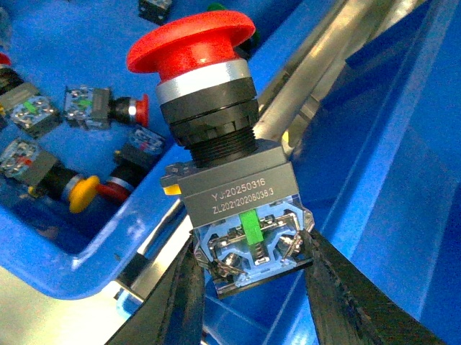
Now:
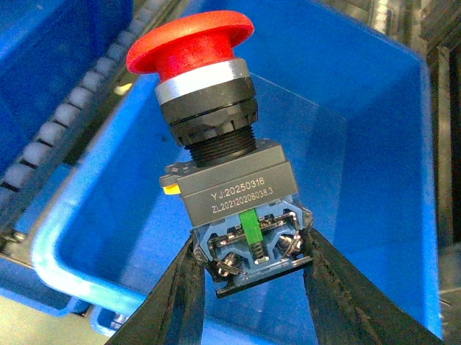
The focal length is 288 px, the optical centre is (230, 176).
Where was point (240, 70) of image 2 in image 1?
moved
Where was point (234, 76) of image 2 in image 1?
moved
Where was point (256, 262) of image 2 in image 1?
moved
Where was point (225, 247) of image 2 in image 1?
moved
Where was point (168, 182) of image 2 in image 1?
moved
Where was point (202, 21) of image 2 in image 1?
moved
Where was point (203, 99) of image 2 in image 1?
moved
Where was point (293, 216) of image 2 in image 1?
moved
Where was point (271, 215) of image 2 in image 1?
moved
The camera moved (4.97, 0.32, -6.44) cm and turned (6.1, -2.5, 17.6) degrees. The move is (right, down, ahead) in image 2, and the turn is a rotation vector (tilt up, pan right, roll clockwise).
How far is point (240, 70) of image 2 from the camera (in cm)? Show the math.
Match in image 1: it moved, so can't triangulate
Estimated depth ≈ 8.2 cm
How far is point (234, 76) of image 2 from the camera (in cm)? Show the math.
Match in image 1: it moved, so can't triangulate
Estimated depth ≈ 7.9 cm
